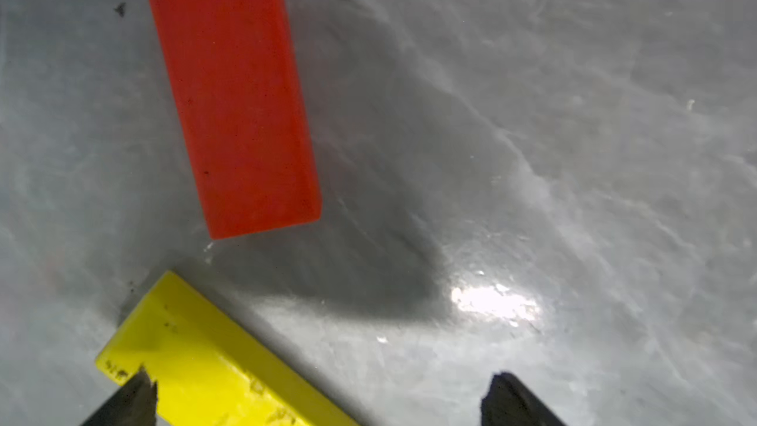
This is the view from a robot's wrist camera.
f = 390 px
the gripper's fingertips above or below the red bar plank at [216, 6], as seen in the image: below
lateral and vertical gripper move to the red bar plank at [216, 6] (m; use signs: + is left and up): [0.025, 0.079]
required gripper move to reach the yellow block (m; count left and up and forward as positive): [0.026, -0.015, 0.009]
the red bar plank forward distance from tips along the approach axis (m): 0.032
